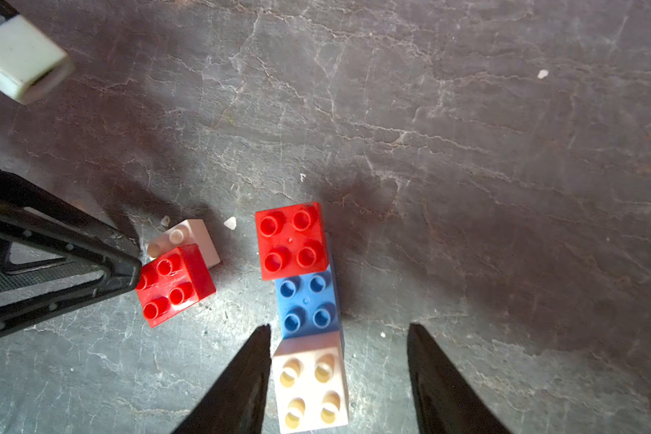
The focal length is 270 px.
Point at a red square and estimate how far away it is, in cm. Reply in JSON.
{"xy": [291, 241], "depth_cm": 12.8}
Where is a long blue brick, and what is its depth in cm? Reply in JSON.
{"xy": [307, 302], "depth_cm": 14.5}
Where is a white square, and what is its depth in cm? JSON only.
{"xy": [312, 384], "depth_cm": 12.1}
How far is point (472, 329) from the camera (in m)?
0.174
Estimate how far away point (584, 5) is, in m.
0.190
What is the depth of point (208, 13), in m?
0.207
